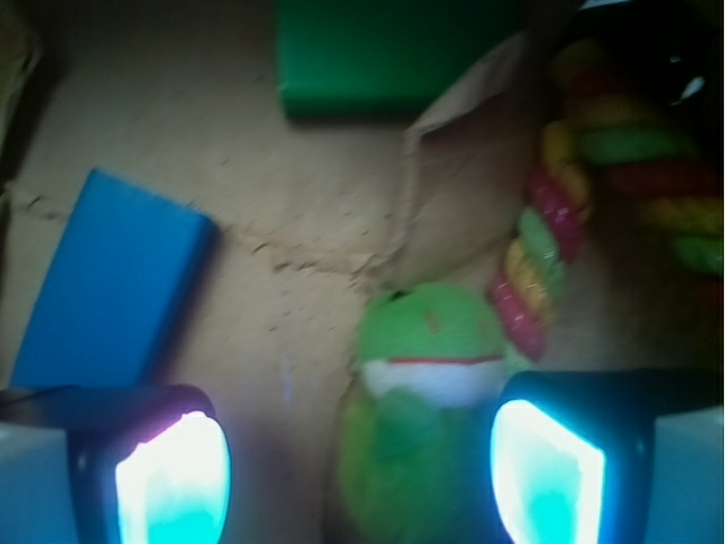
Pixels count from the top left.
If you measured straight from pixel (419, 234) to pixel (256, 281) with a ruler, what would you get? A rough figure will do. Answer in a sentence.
The vector from pixel (419, 234) to pixel (256, 281) has a length of 5 cm.

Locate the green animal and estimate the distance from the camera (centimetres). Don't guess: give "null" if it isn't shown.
(421, 391), 7 cm

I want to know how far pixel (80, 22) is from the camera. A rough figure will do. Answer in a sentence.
The estimated depth of pixel (80, 22) from the camera is 10 cm.

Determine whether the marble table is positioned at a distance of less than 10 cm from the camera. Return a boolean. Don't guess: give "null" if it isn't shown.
null

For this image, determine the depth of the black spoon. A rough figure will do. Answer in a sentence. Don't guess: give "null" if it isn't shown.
null

